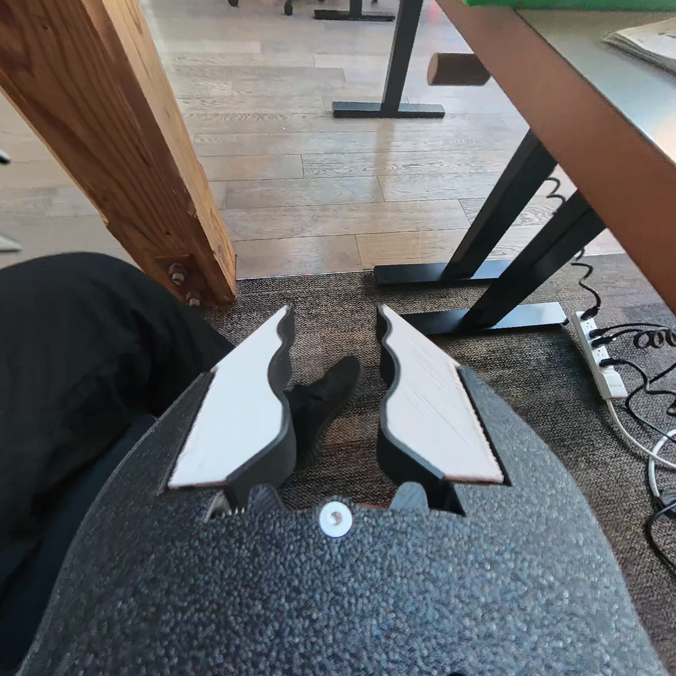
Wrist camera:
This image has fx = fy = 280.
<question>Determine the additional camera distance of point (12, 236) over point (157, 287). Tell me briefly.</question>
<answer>That's about 0.592 m.</answer>
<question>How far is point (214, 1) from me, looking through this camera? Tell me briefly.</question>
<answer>Approximately 1.966 m.</answer>
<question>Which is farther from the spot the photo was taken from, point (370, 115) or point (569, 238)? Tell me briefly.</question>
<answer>Point (370, 115) is more distant.</answer>
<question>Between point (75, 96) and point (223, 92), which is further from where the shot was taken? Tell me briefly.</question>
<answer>Looks like point (223, 92).</answer>
